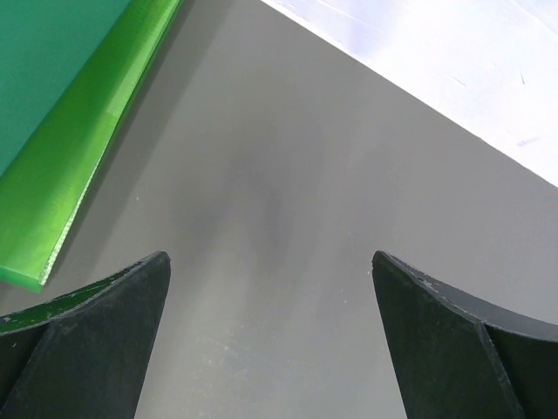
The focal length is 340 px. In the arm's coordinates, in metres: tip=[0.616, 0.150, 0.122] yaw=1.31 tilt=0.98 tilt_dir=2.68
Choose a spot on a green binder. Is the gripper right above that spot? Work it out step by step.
Green binder: pixel (44, 183)
Going straight down, the gripper lands at: (235, 251)
Error right in the picture ≈ -0.118 m
Error up in the picture ≈ 0.041 m
Picture right, in the arm's axes = (cos(yaw), sin(yaw)) = (cos(1.31), sin(1.31)) = (0.258, 0.966)
Picture up, in the arm's axes = (-sin(yaw), cos(yaw)) = (-0.966, 0.258)
Move = error right · picture right + error up · picture up = -0.118 · (0.258, 0.966) + 0.041 · (-0.966, 0.258) = (-0.070, -0.103) m
New position = tip + move = (0.616, 0.150) + (-0.070, -0.103) = (0.546, 0.047) m
Length of the move = √((-0.070)² + (-0.103)²) = 0.125 m
Lined up (within 0.02 m)? 0.125 ≥ 0.02, so no
